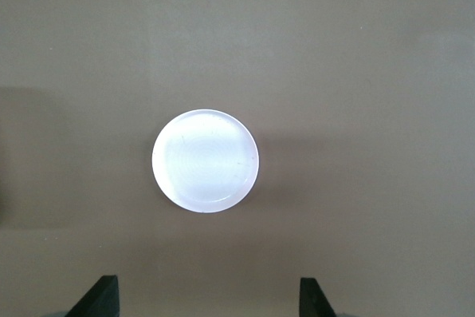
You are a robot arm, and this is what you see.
1. How does the arm need to move the fingertips, in the gripper frame, to reach the small white plate near 205,159?
Move the gripper 35 millimetres to the left, 37 millimetres up and 395 millimetres forward.
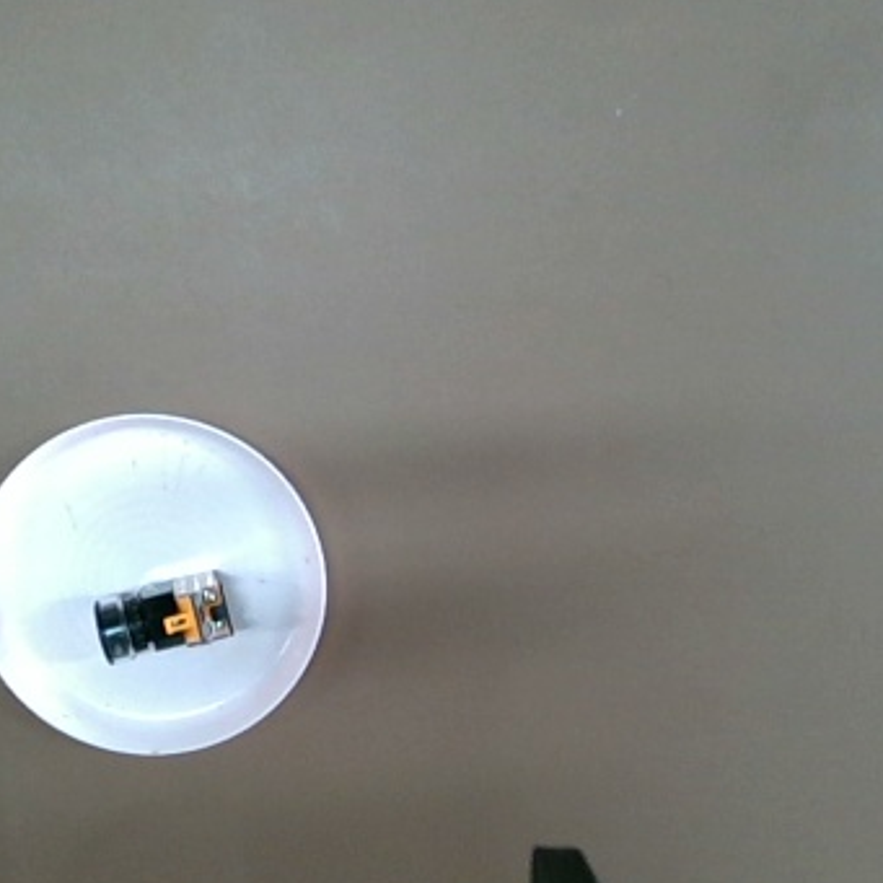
2. How does the arm need to move the fingertips, in the gripper frame, to reach the small white plate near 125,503?
Move the gripper 84 millimetres to the left, 19 millimetres up and 373 millimetres forward.
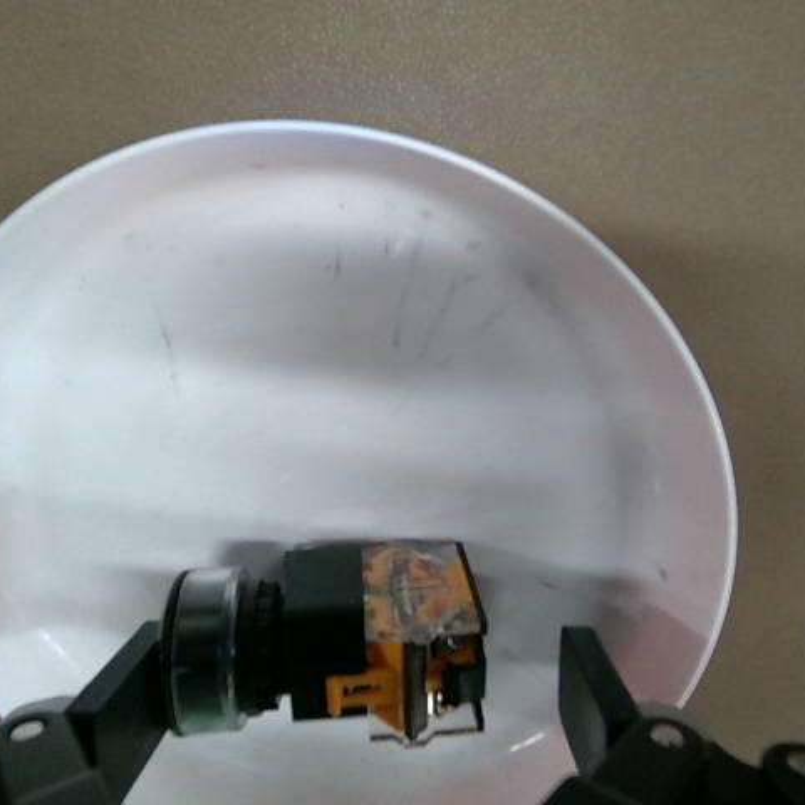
3. How does the arm need to move the fingertips, in the gripper frame, to reach the small white plate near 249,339?
Move the gripper 27 millimetres to the left, 76 millimetres up and 9 millimetres back.
